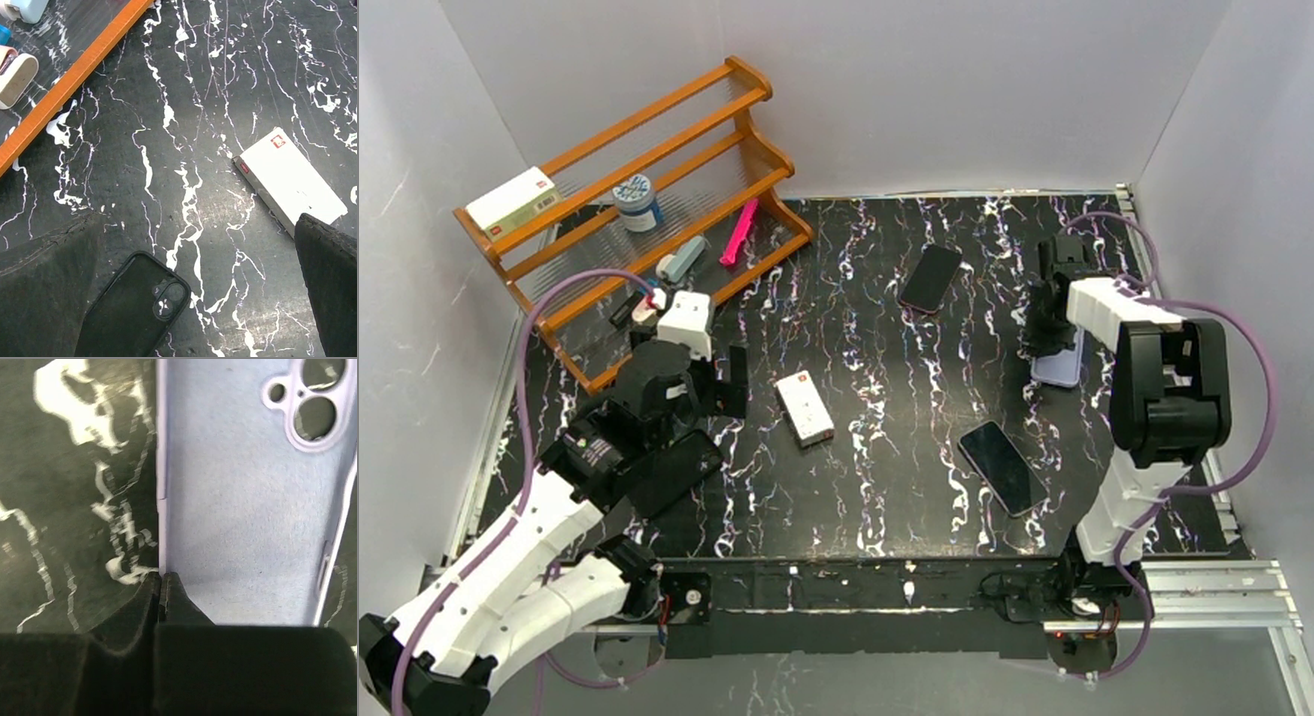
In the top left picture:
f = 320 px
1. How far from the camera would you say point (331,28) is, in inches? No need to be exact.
Roughly 16 inches.
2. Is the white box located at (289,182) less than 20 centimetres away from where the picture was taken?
No
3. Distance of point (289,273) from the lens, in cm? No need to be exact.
Estimated at 33 centimetres.
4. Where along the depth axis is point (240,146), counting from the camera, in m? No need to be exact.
Its depth is about 0.36 metres.
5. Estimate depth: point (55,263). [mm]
105 millimetres from the camera.
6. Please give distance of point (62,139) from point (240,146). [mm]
My estimate is 201 millimetres.
